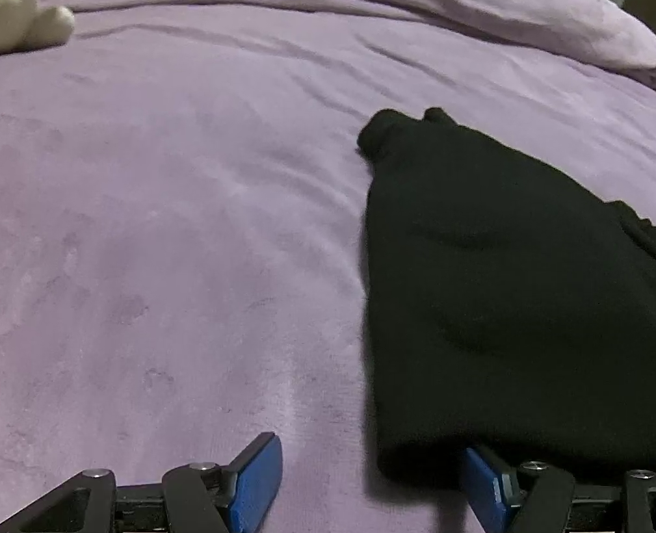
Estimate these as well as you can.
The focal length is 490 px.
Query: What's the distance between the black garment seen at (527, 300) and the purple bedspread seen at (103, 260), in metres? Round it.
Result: 0.19 m
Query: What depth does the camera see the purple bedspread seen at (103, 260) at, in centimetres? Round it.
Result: 22 cm
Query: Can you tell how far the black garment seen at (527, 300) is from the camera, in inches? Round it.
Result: 7 in
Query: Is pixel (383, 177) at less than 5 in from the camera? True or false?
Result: False
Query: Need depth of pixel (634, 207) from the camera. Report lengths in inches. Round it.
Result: 14 in
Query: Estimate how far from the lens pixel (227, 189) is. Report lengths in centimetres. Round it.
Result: 28 cm
